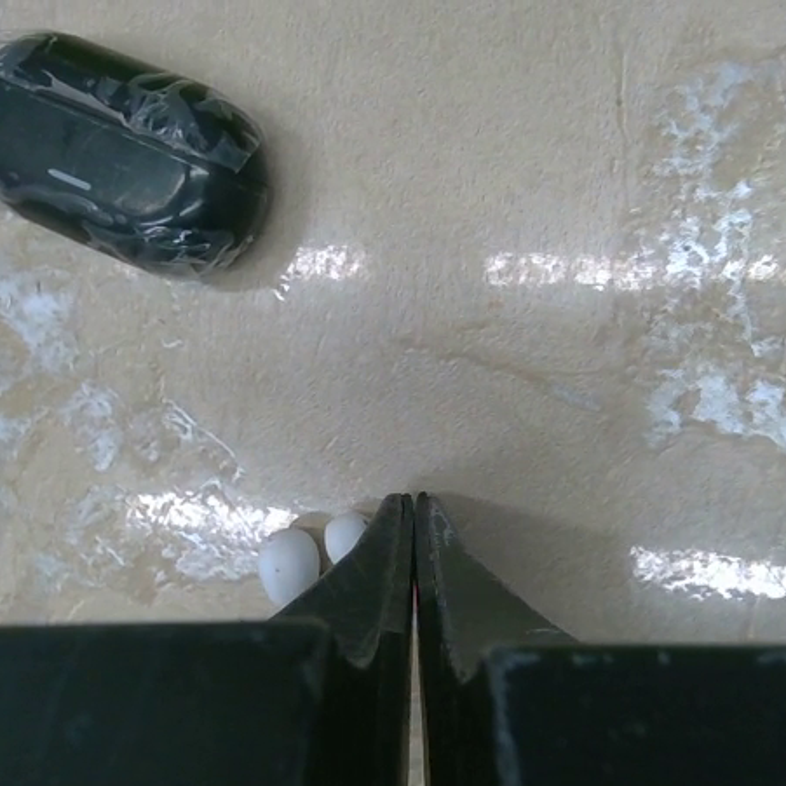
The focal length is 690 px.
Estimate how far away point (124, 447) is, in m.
0.166
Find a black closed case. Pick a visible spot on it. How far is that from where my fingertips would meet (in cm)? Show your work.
Where the fingertips would meet: at (415, 511), depth ≈ 14.9 cm
Black closed case: at (117, 155), depth ≈ 13.2 cm
Forward = object depth − fingertip depth = 13.2 − 14.9 = -1.7 cm
Right of the fingertips ≈ -5.8 cm
Down from the fingertips ≈ -7.1 cm
Total distance = √(forward² + right² + down²) = √((-1.7)² + (-5.8)² + (-7.1)²) = 9.3 cm
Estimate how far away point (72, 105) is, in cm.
13.3
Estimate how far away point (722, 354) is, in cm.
13.6
